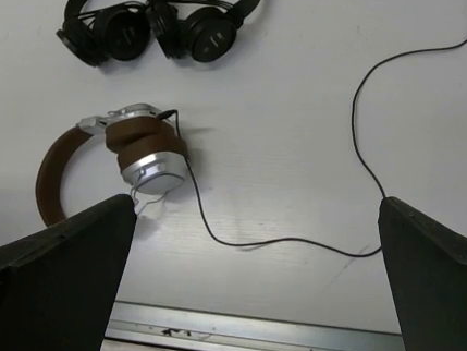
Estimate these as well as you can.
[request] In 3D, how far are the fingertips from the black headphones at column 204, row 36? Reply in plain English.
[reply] The gap between the jaw tips and the black headphones at column 204, row 36 is about 0.40 m.
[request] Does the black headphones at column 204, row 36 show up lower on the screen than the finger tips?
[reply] No.
